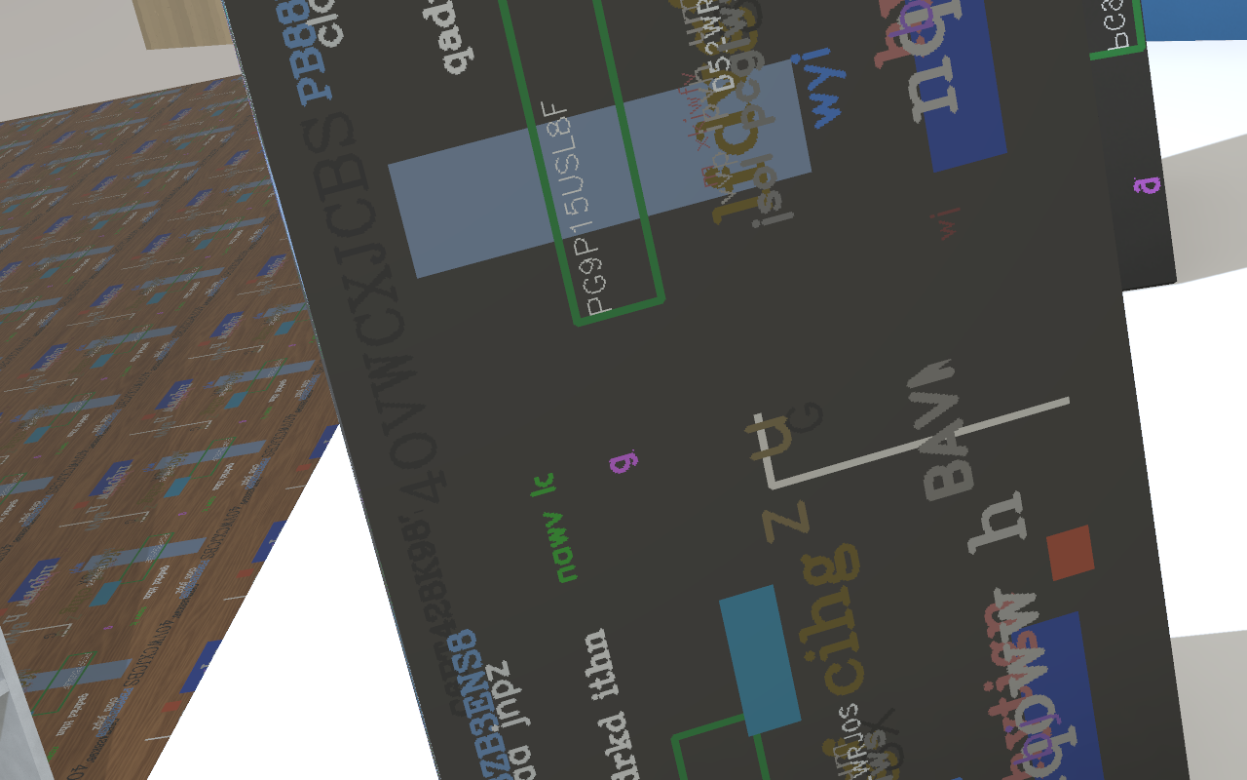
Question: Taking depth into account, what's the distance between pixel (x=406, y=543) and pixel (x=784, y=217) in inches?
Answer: About 2.3 inches.

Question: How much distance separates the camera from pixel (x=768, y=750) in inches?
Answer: 10.8 inches, roughly.

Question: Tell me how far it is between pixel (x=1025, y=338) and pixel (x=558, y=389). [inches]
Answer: Best guess: 2.3 inches.

